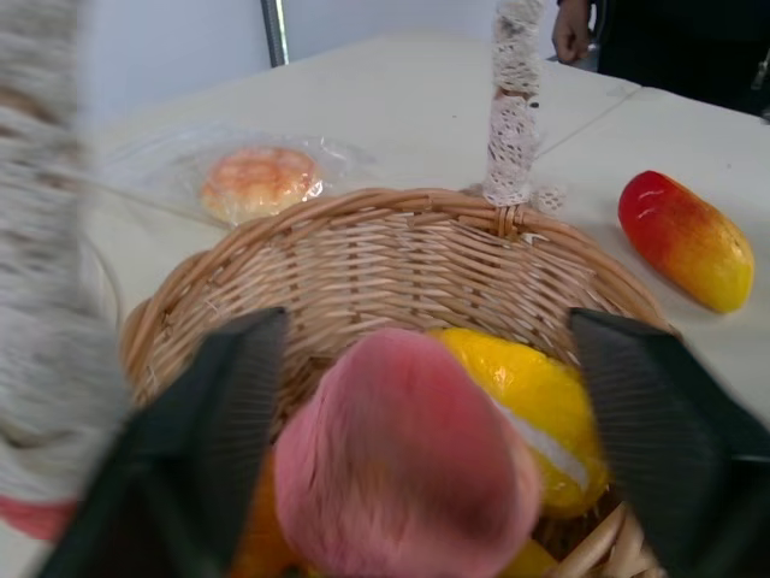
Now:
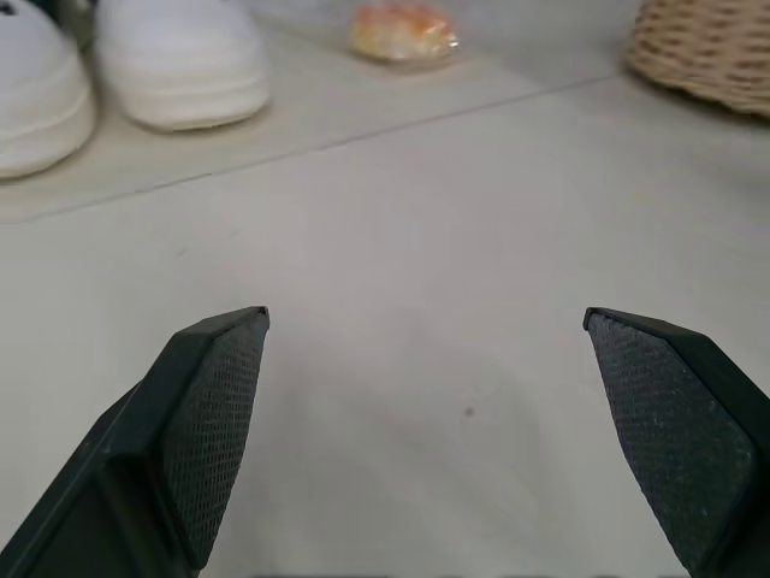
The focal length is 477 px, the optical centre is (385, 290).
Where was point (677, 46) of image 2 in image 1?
hidden
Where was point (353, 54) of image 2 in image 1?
[211, 223]
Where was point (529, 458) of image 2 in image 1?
out of view
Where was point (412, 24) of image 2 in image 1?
[266, 188]
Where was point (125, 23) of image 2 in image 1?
out of view
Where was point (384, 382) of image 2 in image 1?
out of view
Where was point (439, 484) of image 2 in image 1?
out of view
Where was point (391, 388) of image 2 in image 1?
out of view
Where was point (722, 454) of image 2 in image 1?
on the gripper
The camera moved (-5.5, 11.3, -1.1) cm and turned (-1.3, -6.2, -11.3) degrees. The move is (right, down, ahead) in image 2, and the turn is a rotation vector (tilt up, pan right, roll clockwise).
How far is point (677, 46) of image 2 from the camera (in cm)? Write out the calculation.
Match in image 1: hidden, so can't triangulate
Depth: about 35.4 cm
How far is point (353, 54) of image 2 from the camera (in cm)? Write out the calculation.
Match in image 1: (211, 223)
Lens distortion: small
Without the rotation = (211, 223) rotated by (1.3, 6.2, 11.3) degrees = (283, 187)
Disparity in y = 187 - 54 = 133 px
Pixels from centre = 187 - 290 = -103 px
Depth = (focal length * move down - pixels from centre * move ahead) / disparity = (477 * 11.3 - (-103) * (-1.1)) / 133 = (5390.1 - 113.3) / 133 = 5276.8 / 133 = 39.7 cm
